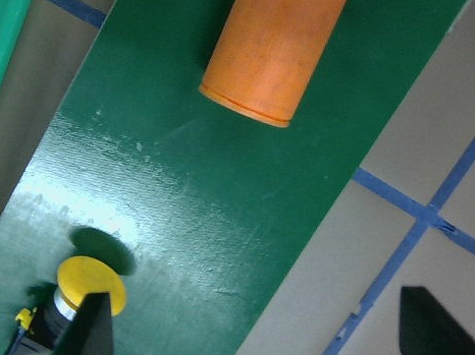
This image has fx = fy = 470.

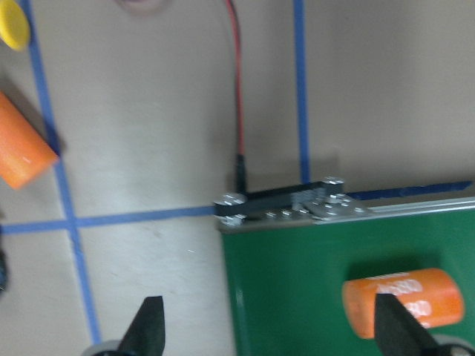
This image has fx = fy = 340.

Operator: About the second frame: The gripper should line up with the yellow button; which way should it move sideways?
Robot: left
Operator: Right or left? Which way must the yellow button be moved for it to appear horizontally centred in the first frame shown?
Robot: right
